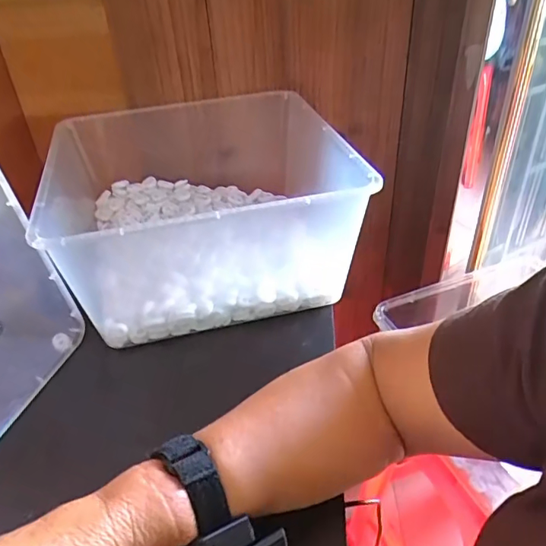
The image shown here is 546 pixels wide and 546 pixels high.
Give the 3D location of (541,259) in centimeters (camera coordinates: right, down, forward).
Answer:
(46.2, -2.3, 85.0)

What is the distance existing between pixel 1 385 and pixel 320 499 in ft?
1.01

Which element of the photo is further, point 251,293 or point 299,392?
point 251,293

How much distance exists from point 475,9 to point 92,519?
61.0 centimetres

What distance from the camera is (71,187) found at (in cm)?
60.9

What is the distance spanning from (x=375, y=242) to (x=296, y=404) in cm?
75.9

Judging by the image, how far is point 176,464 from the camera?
0.29 metres

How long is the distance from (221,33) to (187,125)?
0.12m

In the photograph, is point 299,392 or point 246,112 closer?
point 299,392

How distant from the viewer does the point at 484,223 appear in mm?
755

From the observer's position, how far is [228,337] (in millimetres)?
508

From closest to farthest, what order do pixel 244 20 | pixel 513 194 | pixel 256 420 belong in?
pixel 256 420 → pixel 244 20 → pixel 513 194

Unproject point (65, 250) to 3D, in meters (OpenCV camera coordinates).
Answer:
(-0.161, -0.017, 0.384)

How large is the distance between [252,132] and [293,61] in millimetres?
112

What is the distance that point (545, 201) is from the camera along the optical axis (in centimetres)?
81.8

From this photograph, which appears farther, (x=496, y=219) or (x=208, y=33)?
(x=496, y=219)

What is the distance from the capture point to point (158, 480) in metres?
0.28

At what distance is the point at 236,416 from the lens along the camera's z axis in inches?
12.74

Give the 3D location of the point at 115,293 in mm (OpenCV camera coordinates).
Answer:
(-158, 20, 497)

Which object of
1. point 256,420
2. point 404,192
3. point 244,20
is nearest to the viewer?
point 256,420

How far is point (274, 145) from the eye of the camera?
2.204 feet

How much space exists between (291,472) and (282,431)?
26mm

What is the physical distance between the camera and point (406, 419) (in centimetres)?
33.8
